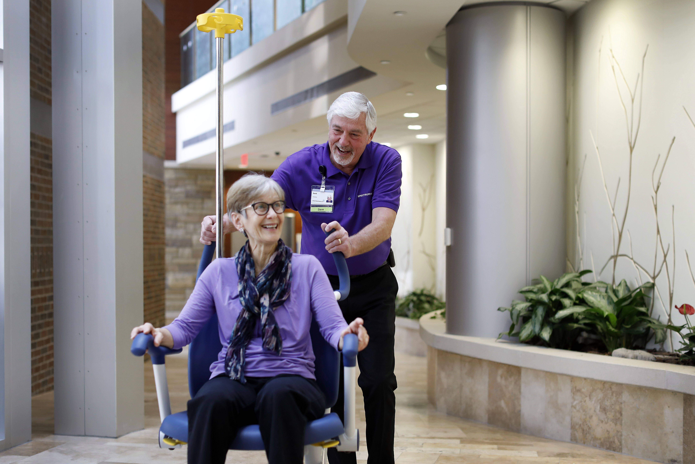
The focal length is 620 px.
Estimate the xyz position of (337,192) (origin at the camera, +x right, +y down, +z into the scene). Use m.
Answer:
(-0.04, -0.15, 2.38)

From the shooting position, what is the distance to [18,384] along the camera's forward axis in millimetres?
3453

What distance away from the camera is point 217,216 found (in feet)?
6.82

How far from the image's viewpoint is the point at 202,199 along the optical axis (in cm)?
1305

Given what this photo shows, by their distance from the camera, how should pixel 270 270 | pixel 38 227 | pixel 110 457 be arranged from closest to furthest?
1. pixel 270 270
2. pixel 110 457
3. pixel 38 227

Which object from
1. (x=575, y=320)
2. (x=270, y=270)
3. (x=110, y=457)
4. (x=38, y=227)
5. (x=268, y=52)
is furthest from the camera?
(x=268, y=52)

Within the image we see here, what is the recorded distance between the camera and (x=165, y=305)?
9.23m

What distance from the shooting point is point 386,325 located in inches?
92.5

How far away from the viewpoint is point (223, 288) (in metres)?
1.96

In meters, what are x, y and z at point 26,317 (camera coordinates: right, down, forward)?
(-1.82, 0.49, 3.54)

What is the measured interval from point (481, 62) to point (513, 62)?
0.22 m

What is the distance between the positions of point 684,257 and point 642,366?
766 mm

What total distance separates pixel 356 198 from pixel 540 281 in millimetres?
2440

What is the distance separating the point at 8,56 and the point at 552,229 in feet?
11.8

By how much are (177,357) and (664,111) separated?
17.6 ft

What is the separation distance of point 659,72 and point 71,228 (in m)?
3.69

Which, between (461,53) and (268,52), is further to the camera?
(268,52)

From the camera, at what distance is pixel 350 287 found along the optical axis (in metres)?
2.38

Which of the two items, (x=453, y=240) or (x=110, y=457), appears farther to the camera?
(x=453, y=240)

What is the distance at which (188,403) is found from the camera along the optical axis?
68.3 inches

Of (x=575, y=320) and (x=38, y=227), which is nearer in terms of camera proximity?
(x=575, y=320)

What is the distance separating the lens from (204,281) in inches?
77.4

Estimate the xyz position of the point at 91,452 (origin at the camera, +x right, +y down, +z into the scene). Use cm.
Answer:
(-137, 117, 331)
